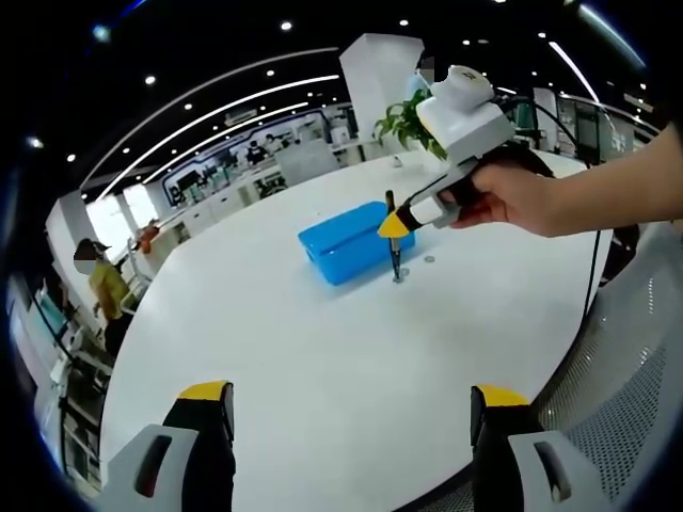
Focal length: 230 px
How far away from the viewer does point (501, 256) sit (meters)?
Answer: It's roughly 0.287 meters from the lens.
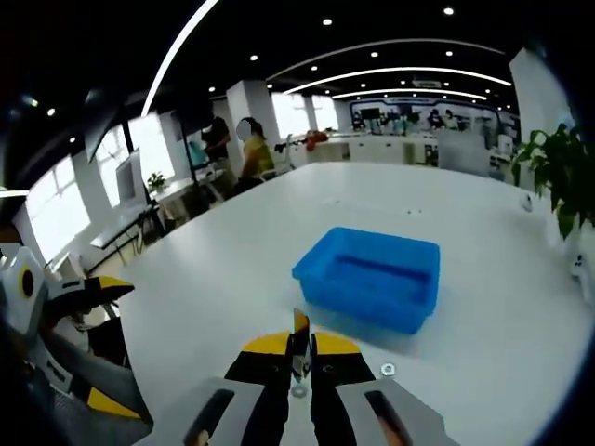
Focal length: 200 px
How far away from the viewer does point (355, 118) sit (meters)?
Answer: It's roughly 4.806 meters from the lens.
